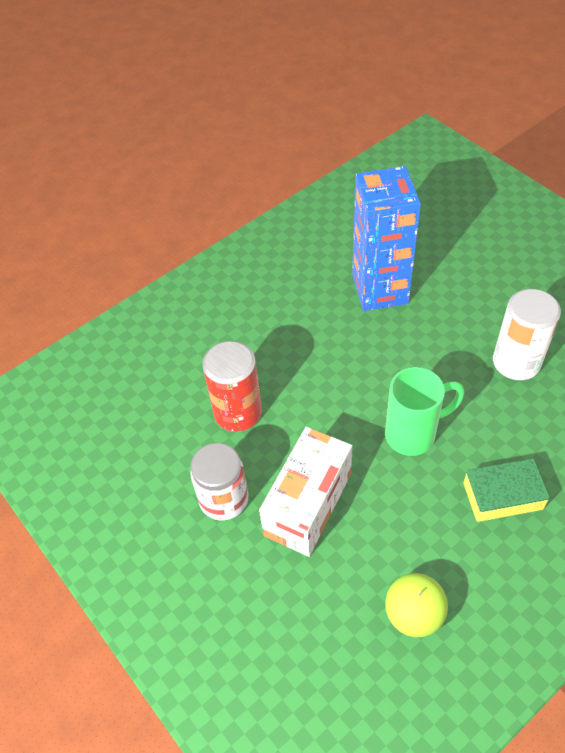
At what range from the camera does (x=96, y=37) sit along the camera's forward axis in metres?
3.313

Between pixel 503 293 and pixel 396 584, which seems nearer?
pixel 396 584

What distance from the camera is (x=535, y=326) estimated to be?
98.6 cm

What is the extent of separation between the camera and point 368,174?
1.044 meters

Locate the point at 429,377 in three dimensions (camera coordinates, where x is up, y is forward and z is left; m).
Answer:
(-0.001, 0.978, -0.183)

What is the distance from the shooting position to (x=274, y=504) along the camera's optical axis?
910mm

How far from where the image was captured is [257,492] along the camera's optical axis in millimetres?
1006

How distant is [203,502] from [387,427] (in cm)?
25.6

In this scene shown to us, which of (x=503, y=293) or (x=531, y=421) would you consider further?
(x=503, y=293)

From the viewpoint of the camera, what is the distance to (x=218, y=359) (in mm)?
979

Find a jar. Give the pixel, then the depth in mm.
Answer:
[219, 481], 912 mm

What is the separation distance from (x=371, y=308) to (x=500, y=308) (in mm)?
190

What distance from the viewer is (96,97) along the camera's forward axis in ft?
10.076

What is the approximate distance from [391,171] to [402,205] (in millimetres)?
66

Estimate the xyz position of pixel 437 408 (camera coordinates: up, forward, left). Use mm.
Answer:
(-39, 948, -187)

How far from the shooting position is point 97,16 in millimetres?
3405

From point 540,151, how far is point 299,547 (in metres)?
2.252

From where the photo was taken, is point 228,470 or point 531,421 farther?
point 531,421
